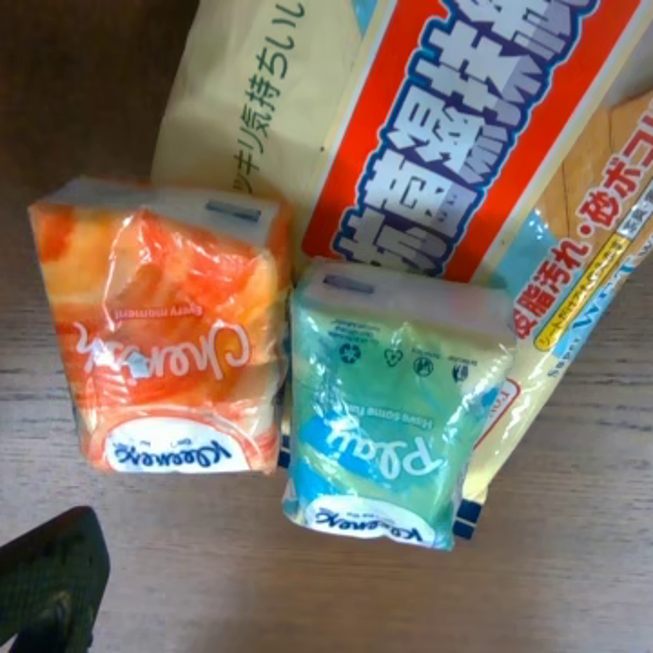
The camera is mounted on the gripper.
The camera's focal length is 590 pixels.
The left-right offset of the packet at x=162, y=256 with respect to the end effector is 5.1 centimetres left.
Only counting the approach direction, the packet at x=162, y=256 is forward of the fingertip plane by 5.2 centimetres.
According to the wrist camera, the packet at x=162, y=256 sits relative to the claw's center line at 2.9 centimetres up.
